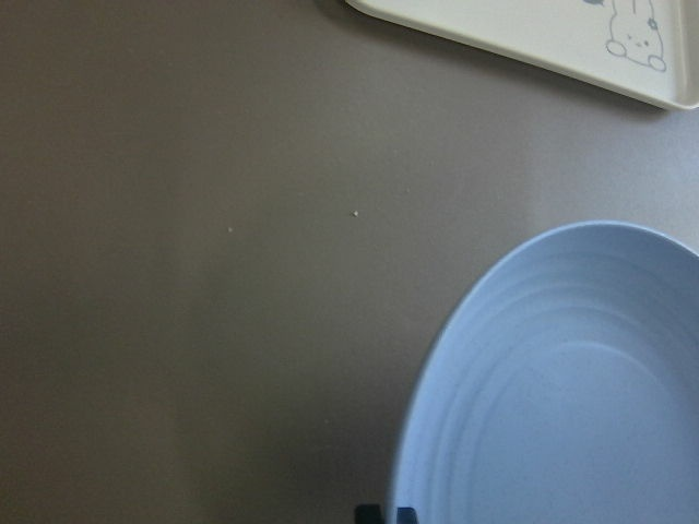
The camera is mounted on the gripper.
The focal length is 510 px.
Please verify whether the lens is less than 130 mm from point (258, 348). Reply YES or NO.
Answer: NO
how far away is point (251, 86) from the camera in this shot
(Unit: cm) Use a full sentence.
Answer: The depth of point (251, 86) is 26.1 cm.
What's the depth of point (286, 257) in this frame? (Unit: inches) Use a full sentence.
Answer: Seen from the camera, point (286, 257) lies at a depth of 9.9 in.
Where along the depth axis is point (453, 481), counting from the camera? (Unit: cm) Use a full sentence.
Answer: The z-distance from the camera to point (453, 481) is 18.2 cm.
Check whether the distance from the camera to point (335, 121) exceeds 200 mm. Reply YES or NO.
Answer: YES
